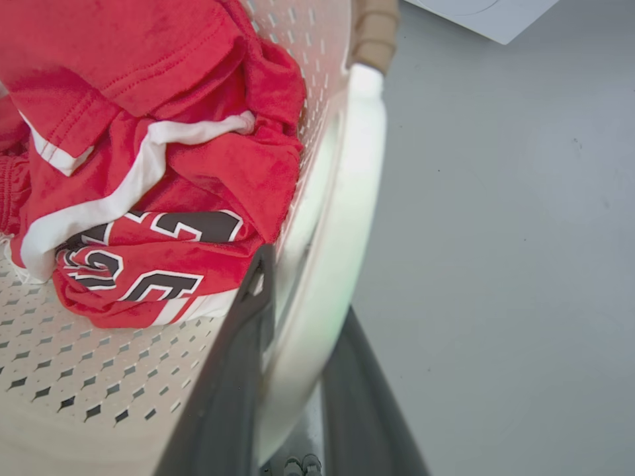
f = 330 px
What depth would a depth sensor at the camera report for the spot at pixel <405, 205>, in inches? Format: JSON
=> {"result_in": 18.0}
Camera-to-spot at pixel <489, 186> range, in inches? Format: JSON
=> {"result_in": 18.9}
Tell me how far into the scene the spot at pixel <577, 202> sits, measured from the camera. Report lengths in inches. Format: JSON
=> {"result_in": 19.6}
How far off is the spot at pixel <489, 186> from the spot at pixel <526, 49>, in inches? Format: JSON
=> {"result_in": 8.9}
